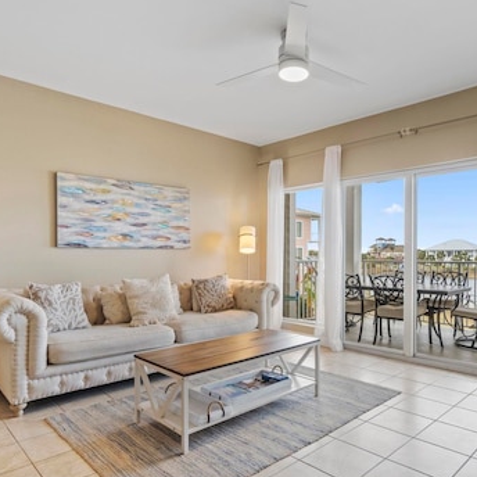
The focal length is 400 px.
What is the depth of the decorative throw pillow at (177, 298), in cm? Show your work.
Edge pixels: (173, 282), (179, 314)
True size ≈ 37.5 cm
Size in pixels = √((179 - 173)² + (314 - 282)²) = 33 px
Depth = focal length · true size / size in pixels = 400 · 37.5 / 33 = 454.5 cm
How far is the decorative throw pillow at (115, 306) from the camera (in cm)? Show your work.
Edge pixels: (114, 289), (114, 324)
True size ≈ 34.2 cm
Size in pixels = 324 - 289 = 35 px
Depth = focal length · true size / size in pixels = 400 · 34.2 / 35 = 390.9 cm
